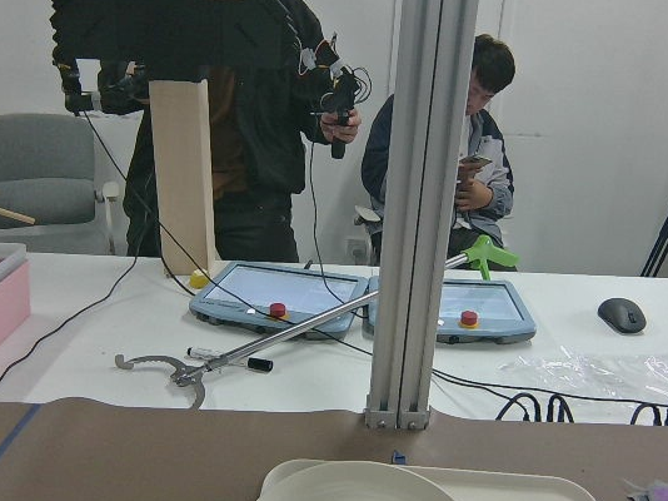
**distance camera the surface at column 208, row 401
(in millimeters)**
832 mm

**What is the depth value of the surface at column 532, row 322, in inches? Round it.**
40 in

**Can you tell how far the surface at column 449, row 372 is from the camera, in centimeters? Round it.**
92 cm

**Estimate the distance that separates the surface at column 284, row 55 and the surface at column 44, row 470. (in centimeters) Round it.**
82 cm

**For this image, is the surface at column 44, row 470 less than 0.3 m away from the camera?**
no

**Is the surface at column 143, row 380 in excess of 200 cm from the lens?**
no

